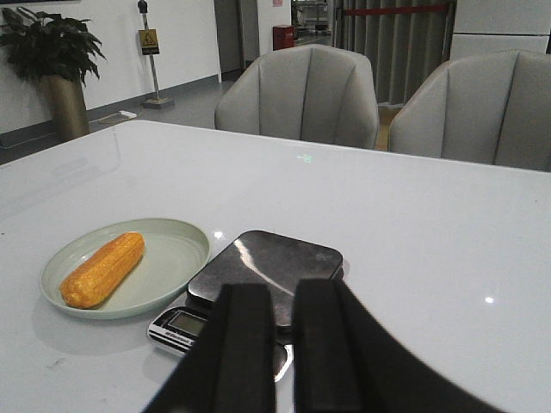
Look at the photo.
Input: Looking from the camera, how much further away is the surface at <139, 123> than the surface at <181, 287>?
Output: 72.4 cm.
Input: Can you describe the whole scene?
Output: A white table holds a pale round plate with an orange-yellow corn-like item on it, next to a digital scale with a dark square top. Grey upholstered chairs stand behind the table, and a potted plant is in the background on the left. Dark, blurry gripper fingers reach in from the bottom of the view.
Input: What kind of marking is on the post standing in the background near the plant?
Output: A yellow sign with dark markings
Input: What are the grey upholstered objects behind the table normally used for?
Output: Sitting on
